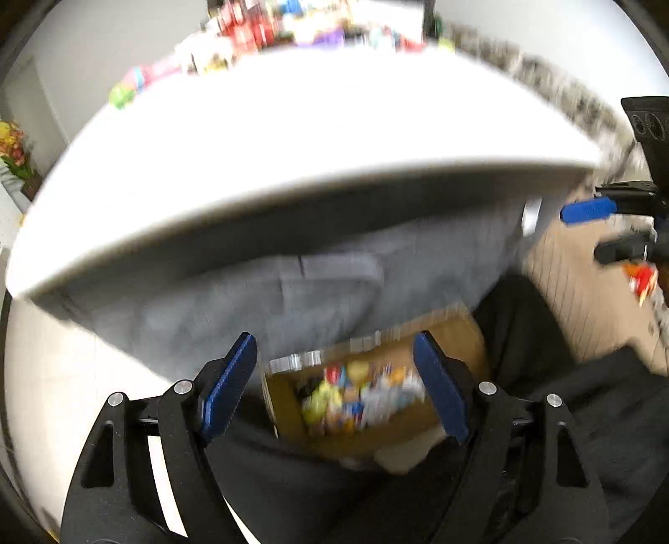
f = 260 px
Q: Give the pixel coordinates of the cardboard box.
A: [368, 401]
